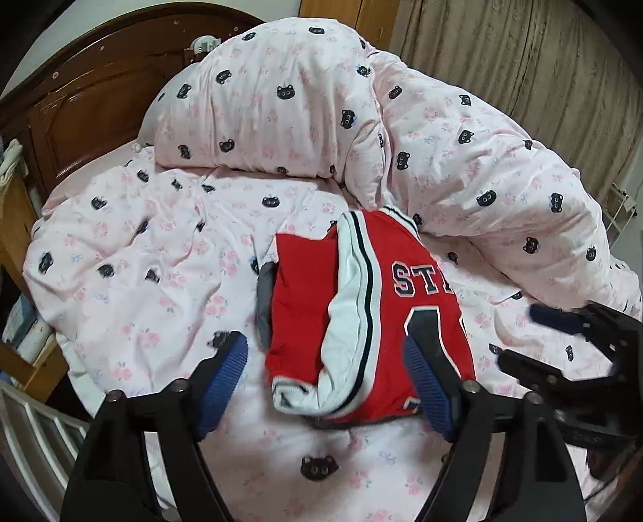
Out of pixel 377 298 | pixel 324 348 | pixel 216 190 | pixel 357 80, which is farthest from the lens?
pixel 216 190

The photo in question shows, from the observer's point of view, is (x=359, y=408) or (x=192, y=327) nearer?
(x=359, y=408)

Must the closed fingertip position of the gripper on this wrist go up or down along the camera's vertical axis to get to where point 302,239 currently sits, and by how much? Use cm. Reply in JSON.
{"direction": "up", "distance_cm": 6.6}

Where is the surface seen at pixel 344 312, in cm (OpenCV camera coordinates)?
(1.8, 3.3, 18.9)

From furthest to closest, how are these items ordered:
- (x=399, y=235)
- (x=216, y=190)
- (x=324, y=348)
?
(x=216, y=190), (x=399, y=235), (x=324, y=348)

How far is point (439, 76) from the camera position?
3.903ft

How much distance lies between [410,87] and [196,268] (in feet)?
1.470

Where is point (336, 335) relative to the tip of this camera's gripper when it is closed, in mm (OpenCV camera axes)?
(11, 12, 42)

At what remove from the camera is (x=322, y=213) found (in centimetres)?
41.1

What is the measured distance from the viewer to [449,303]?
209 millimetres

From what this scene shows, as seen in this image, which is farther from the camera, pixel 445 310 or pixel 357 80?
pixel 357 80

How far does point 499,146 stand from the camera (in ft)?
0.899

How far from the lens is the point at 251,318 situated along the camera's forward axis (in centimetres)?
24.8

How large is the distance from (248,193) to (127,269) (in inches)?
9.72

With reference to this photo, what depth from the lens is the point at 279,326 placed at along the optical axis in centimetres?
17.8

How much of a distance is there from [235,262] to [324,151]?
245mm

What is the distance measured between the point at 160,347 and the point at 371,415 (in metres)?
0.183

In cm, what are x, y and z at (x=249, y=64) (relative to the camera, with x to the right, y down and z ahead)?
(-12.3, -35.0, 29.6)

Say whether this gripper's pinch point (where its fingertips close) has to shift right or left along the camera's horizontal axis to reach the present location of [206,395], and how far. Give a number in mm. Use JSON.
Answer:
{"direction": "left", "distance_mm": 38}

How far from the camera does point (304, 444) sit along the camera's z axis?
168mm

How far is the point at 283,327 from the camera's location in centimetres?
17.8

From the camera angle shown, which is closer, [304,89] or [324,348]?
[324,348]

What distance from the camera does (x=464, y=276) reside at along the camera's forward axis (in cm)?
37.2

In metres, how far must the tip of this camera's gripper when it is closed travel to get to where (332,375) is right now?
0.038

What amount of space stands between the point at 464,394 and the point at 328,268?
0.526ft

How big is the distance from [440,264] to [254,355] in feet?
1.062

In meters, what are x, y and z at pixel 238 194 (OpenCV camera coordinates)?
(-0.147, -0.133, 0.402)
